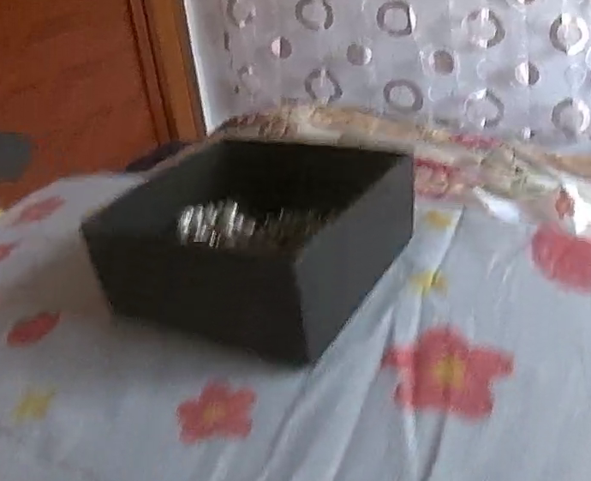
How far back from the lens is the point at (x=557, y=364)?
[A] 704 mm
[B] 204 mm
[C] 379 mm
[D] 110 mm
[B]
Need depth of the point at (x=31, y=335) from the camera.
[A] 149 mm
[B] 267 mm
[B]
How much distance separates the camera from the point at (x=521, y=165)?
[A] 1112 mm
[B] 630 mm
[A]
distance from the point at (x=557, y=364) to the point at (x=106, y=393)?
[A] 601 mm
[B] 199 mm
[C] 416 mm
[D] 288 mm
[B]
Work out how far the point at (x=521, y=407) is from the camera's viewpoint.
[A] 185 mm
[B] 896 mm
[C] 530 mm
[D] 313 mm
[A]
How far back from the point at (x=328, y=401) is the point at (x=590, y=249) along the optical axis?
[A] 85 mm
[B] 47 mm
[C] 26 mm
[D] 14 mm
[A]
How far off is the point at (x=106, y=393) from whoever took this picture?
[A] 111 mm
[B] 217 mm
[B]
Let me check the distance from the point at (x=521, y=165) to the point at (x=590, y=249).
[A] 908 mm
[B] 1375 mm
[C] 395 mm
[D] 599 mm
[A]
